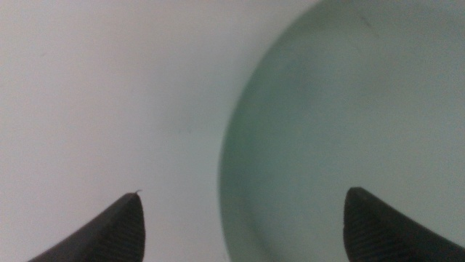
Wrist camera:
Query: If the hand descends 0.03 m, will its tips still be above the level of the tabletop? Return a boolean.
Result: true
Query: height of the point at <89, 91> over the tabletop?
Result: ~0.000 m
